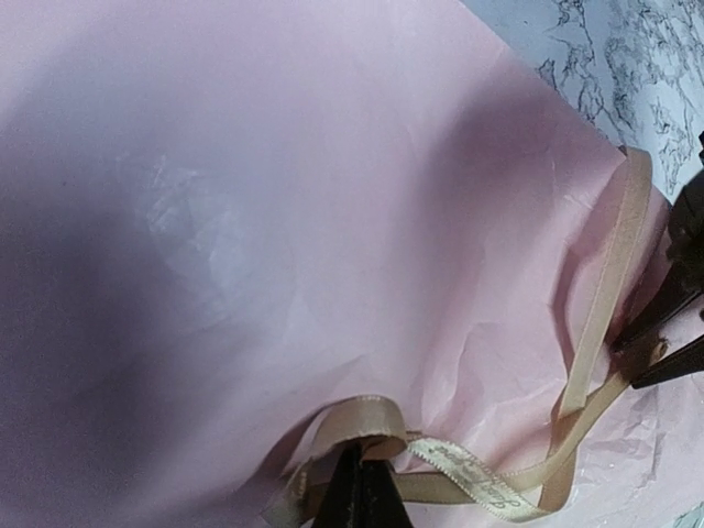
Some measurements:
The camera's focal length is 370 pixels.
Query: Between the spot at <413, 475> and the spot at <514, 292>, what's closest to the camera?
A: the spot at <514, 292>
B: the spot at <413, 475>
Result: B
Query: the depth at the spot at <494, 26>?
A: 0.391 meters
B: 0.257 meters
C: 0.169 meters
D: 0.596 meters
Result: C
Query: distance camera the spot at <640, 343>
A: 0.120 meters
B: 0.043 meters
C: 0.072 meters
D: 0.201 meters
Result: A
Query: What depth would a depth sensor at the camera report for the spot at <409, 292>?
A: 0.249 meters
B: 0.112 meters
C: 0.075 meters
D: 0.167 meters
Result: B
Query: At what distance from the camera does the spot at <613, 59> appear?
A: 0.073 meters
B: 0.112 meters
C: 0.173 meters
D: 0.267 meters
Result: C
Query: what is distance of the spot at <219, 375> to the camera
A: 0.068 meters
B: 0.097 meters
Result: B
